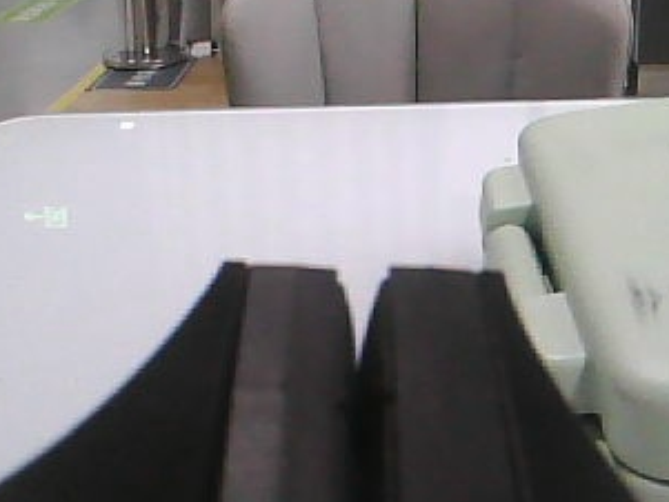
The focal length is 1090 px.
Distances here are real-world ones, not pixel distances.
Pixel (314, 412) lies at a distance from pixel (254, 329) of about 1.3 cm.
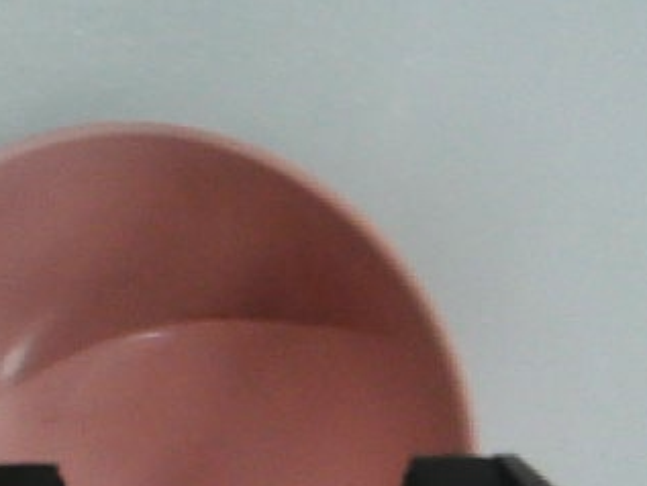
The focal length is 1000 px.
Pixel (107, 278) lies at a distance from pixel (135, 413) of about 3.4 cm.
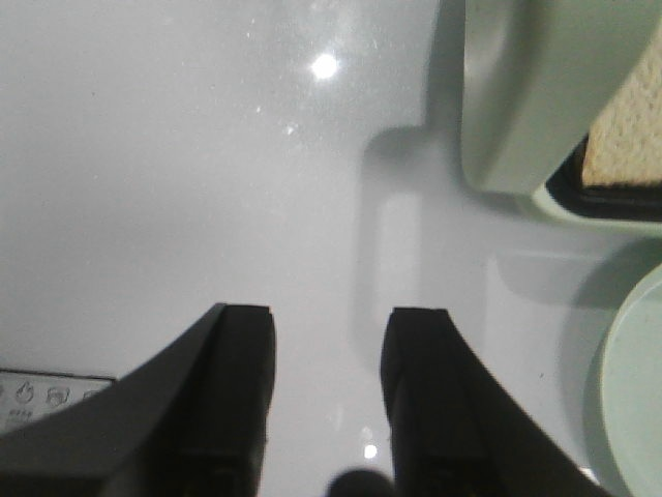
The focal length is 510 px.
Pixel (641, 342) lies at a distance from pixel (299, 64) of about 29.0 cm.
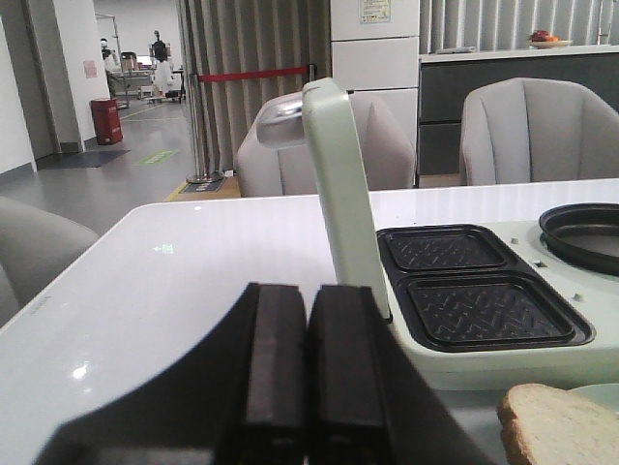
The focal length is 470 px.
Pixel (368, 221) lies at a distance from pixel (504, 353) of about 14.3 cm.
